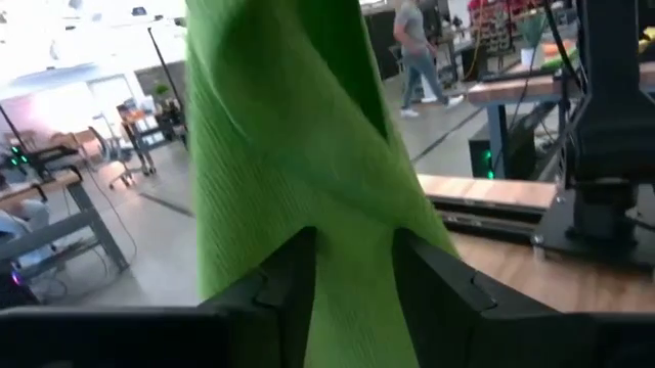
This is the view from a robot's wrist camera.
point (125,238) compared to point (52,92), nearer	point (125,238)
point (141,259) z-depth (centimeters)	270
camera depth of point (166,129) (centimeters)	418
point (15,258) z-depth (centimeters)	252
distance point (125,238) to point (141,259) (centimeters)	65
depth at point (97,103) (centimeters)	399
